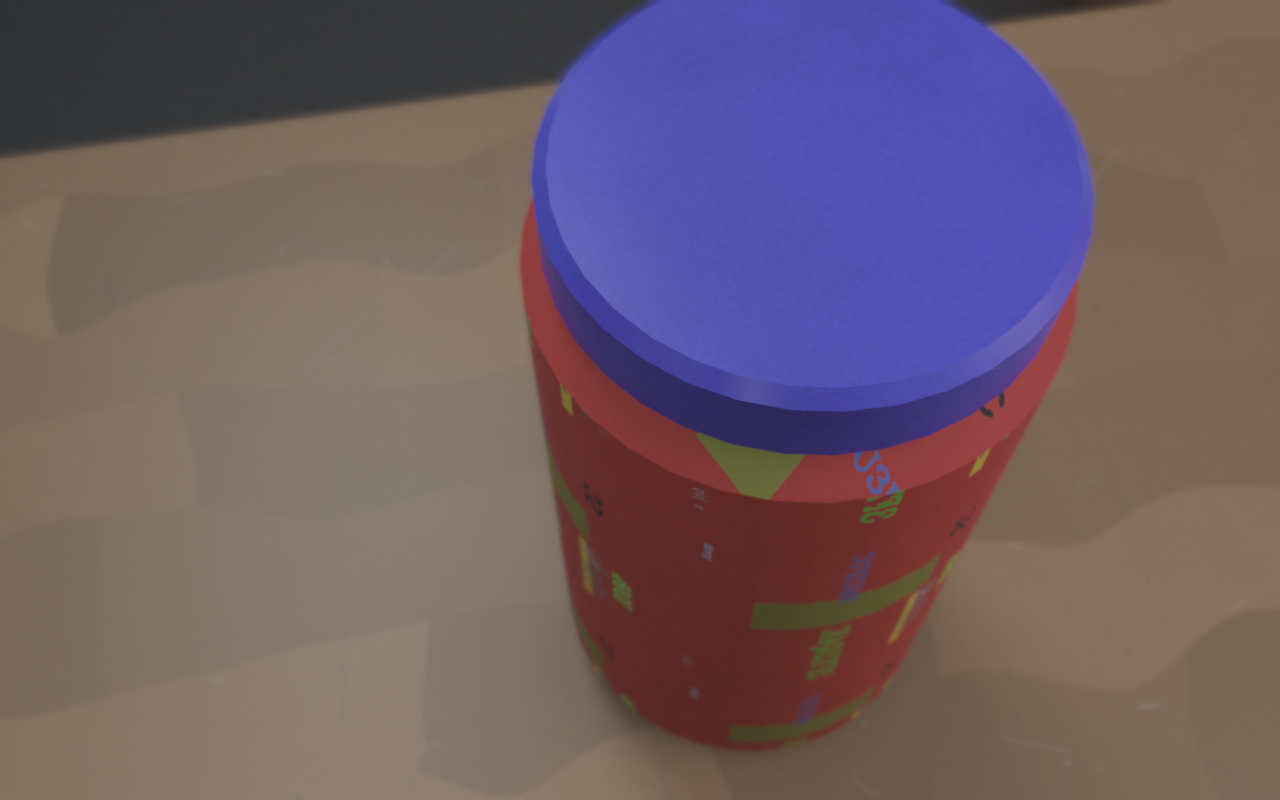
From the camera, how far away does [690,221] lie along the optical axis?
15.9 cm

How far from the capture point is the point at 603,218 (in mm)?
159

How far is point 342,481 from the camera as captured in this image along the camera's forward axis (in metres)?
0.306

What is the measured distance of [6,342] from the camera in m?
0.326

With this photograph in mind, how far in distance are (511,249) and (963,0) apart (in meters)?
1.449

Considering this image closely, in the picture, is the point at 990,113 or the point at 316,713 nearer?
the point at 990,113

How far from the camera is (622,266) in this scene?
0.156 m

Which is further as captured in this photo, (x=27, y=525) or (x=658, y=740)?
(x=27, y=525)

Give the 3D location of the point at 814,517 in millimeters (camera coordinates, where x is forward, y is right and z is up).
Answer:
(166, 22, -15)

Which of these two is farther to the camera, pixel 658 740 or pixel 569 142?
pixel 658 740

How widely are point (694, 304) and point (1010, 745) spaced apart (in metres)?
0.164

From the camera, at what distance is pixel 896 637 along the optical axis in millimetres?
229

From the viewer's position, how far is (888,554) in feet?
0.599

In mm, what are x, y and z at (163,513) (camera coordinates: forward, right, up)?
(302, -112, -27)

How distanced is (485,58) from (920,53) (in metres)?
1.488

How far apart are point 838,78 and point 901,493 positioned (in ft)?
0.181

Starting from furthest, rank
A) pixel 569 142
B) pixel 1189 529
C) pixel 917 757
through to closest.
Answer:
pixel 1189 529
pixel 917 757
pixel 569 142

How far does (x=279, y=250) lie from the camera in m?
0.339

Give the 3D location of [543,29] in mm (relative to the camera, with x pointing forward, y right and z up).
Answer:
(1617, -121, 464)

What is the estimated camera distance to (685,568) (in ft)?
0.622

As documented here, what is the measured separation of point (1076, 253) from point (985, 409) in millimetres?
22

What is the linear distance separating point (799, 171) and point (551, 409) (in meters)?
0.050

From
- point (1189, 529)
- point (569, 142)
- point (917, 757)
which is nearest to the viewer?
point (569, 142)
